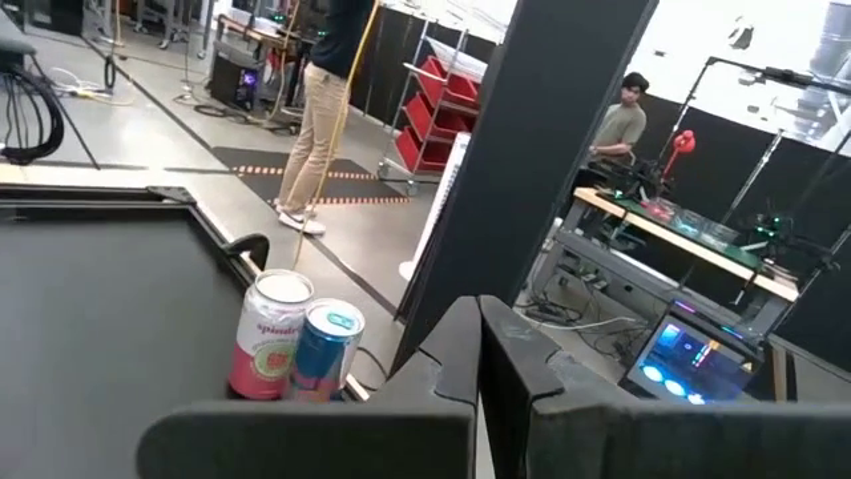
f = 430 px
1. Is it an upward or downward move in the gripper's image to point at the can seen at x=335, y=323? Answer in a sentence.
Go down.
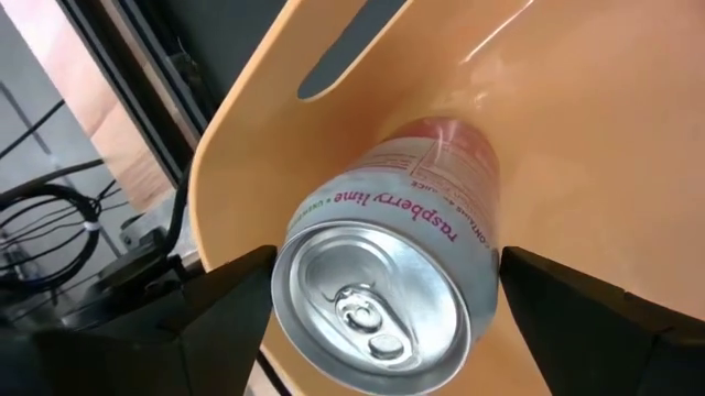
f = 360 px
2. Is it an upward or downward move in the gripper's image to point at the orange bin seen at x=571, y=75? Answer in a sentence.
Go up.
